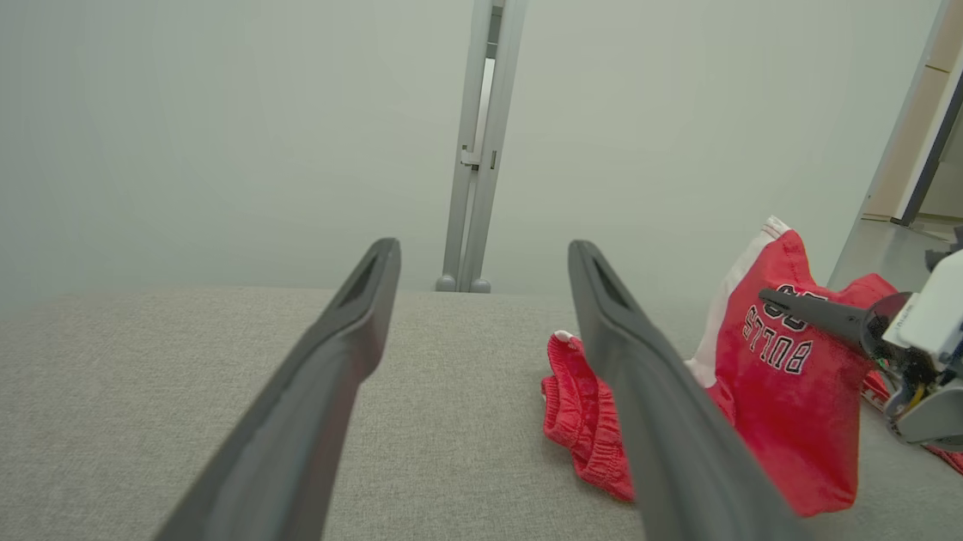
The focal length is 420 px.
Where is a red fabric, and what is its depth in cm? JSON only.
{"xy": [579, 419], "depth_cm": 28.3}
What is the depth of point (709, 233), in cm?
93.1
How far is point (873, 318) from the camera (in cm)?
24.1
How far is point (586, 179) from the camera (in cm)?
82.7
